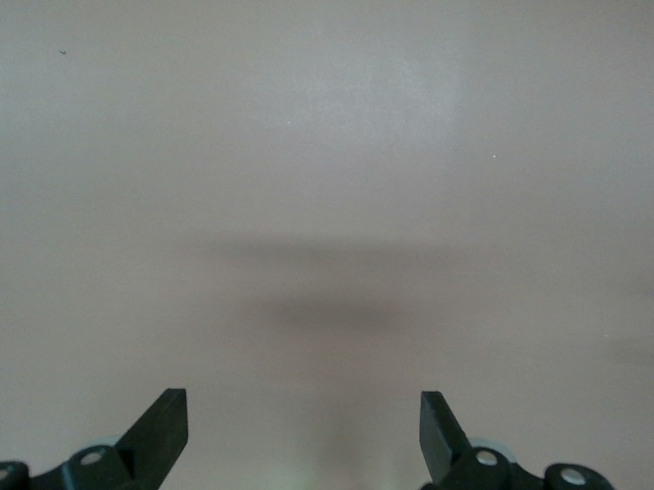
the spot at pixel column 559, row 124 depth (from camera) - 51.0 cm
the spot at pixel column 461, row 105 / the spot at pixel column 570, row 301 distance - 31.6 cm
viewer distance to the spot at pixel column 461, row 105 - 51.3 cm
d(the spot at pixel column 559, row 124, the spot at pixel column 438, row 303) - 28.6 cm
